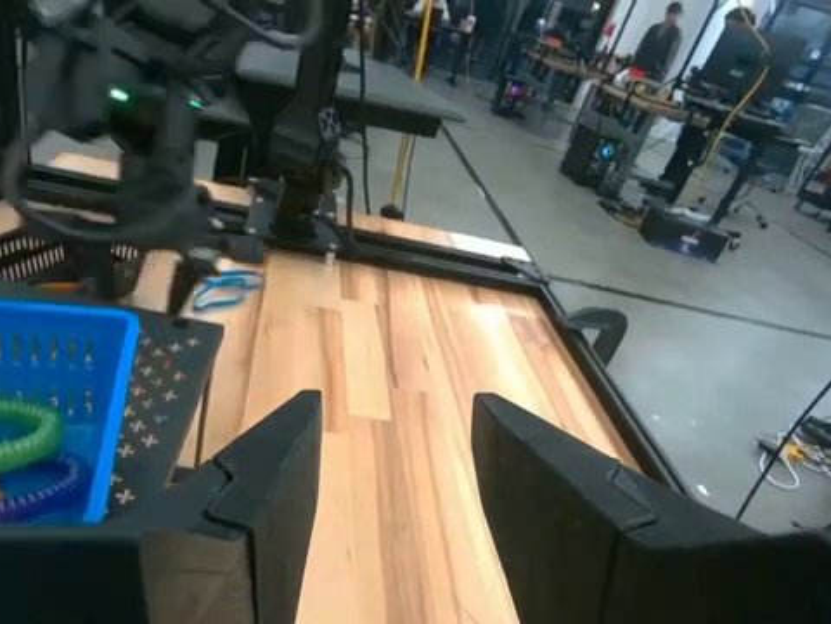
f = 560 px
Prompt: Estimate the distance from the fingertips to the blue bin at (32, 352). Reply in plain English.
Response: Distance from the fingertips to the blue bin at (32, 352): 0.197 meters.

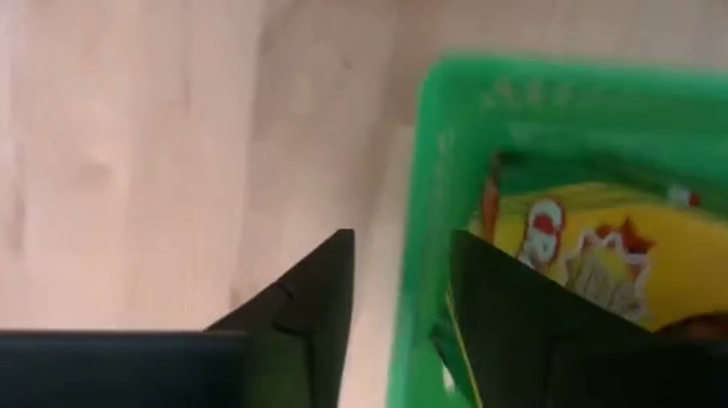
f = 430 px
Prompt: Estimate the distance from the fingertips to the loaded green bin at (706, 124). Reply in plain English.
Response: Distance from the fingertips to the loaded green bin at (706, 124): 0.089 meters.

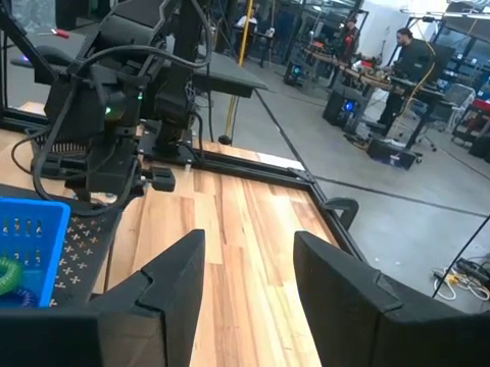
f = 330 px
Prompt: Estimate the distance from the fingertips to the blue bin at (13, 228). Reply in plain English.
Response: Distance from the fingertips to the blue bin at (13, 228): 0.205 meters.

